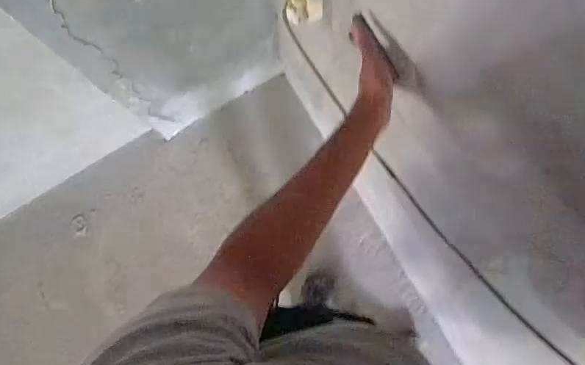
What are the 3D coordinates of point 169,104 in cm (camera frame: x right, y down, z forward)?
(-36.6, -22.7, 129.9)

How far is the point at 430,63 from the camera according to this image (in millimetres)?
493

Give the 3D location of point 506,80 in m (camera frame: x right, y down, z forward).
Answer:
(0.194, -0.086, 0.368)

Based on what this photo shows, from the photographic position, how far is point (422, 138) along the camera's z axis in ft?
2.173

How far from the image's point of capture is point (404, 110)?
662 millimetres

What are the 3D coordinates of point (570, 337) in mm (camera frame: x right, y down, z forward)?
(366, 224, 497)

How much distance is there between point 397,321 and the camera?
59.40 inches

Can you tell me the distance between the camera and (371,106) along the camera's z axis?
532 millimetres

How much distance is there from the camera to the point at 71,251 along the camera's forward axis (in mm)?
1451

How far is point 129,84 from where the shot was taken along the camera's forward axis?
108.0 cm

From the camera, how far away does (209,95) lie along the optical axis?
54.91 inches

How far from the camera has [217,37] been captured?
1.074 m
